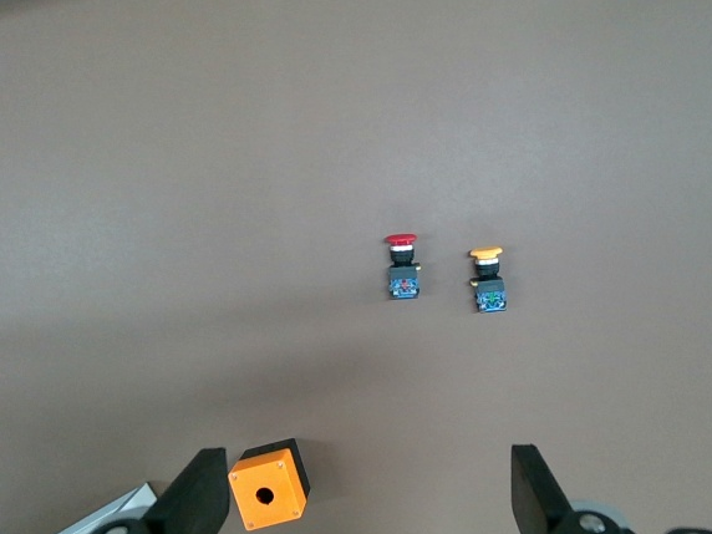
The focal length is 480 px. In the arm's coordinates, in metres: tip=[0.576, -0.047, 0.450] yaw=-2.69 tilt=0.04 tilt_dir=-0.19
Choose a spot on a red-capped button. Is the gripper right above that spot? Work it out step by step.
Red-capped button: pixel (396, 239)
Going straight down, the gripper lands at: (400, 296)
Offset right in the image ≈ -0.004 m
Offset up in the image ≈ 0.068 m
Image right, in the arm's axes = (cos(yaw), sin(yaw)) = (cos(-2.69), sin(-2.69)) = (-0.900, -0.436)
Image up, in the arm's axes = (-sin(yaw), cos(yaw)) = (0.436, -0.900)
Move = offset right × image right + offset up × image up = -0.004 × (-0.900, -0.436) + 0.068 × (0.436, -0.900) = (0.033, -0.059) m
Target = tip + move = (0.576, -0.047) + (0.033, -0.059) = (0.609, -0.106) m
Distance to move = √(0.033² + (-0.059)²) = 0.068 m
Lined up (within 0.02 m)? 0.068 ≥ 0.02, so no
